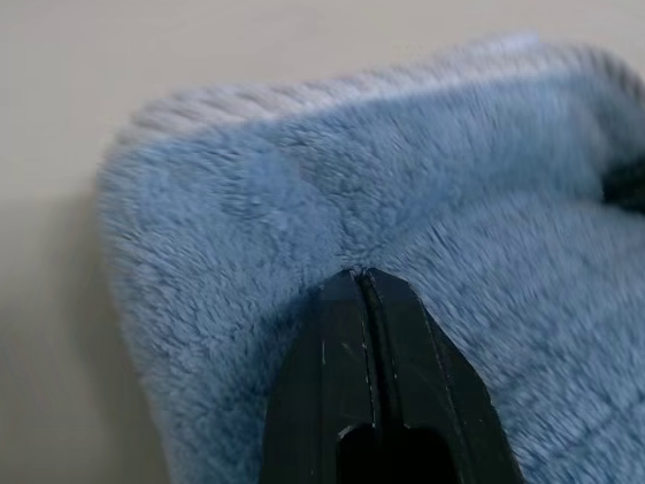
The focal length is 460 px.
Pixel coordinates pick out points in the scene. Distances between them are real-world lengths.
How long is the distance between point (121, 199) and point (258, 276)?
30 millimetres

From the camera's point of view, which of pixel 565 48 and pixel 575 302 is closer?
pixel 575 302

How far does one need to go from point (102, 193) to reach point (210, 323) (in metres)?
0.033

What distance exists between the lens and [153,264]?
0.084 metres

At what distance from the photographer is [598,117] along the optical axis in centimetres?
13.3

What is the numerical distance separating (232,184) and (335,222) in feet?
0.078

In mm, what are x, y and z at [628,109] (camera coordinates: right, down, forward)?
(95, -41, 141)

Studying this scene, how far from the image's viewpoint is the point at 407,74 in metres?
0.118

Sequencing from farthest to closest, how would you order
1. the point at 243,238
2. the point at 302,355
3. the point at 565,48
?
the point at 565,48
the point at 243,238
the point at 302,355

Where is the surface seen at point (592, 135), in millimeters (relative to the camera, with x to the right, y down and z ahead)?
(79, -31, 134)

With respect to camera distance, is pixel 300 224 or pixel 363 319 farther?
pixel 300 224

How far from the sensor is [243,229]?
93mm

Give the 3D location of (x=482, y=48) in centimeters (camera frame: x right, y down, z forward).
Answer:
(4.4, -5.4, 12.7)

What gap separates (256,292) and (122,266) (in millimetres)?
25

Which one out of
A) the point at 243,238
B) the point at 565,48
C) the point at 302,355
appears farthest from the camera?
the point at 565,48

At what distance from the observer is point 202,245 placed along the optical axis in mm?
89

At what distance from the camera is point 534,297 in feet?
0.308

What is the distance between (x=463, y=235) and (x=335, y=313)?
0.048 metres

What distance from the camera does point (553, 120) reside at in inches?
4.97

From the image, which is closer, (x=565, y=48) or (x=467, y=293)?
(x=467, y=293)

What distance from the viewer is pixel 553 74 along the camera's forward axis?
4.95 inches

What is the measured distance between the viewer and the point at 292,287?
92 millimetres

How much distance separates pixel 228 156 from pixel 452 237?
5.4 centimetres
